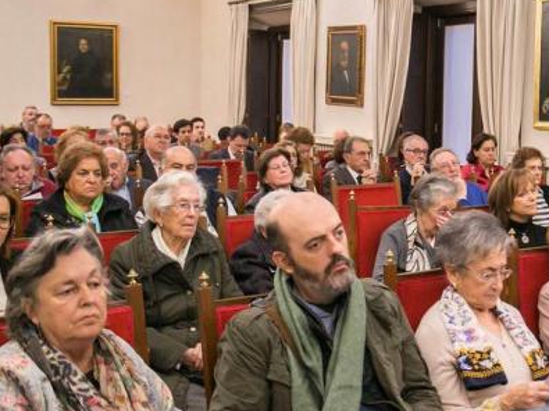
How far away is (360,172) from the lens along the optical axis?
8713 mm

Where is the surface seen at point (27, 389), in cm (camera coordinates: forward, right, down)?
(223, -57, 43)

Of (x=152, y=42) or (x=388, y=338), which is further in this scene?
(x=152, y=42)

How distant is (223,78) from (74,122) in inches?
101

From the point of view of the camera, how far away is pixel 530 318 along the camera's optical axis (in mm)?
3828

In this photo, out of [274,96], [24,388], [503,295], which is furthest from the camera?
[274,96]

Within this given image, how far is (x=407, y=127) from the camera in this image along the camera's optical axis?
38.9ft

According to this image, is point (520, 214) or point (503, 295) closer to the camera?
point (503, 295)

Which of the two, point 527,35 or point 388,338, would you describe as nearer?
point 388,338

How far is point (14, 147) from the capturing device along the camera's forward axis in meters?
6.59

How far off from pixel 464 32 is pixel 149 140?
456 centimetres

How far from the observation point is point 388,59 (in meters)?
11.7

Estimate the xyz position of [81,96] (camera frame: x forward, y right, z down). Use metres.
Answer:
(15.94, -3.16, -1.79)

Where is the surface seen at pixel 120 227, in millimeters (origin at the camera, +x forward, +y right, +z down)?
(5306, -847, 120)

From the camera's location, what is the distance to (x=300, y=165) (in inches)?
362

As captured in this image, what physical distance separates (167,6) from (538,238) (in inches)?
494

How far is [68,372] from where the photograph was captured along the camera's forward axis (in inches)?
92.0

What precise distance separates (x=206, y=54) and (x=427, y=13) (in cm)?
598

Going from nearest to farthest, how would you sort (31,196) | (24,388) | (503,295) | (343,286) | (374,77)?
(24,388)
(343,286)
(503,295)
(31,196)
(374,77)

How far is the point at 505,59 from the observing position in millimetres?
9917

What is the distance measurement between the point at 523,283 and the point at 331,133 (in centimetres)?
952

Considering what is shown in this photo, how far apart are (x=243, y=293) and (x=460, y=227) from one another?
1378mm

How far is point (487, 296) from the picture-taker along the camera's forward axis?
325cm
